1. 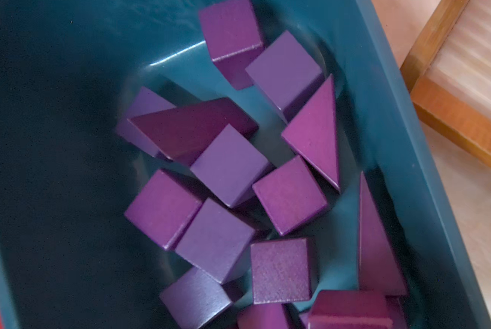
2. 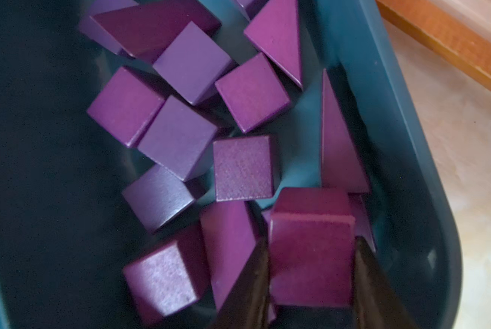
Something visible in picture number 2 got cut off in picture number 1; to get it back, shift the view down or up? Down
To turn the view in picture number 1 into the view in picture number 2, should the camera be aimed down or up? Down
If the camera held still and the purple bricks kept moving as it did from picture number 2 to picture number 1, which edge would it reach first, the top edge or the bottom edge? The bottom edge
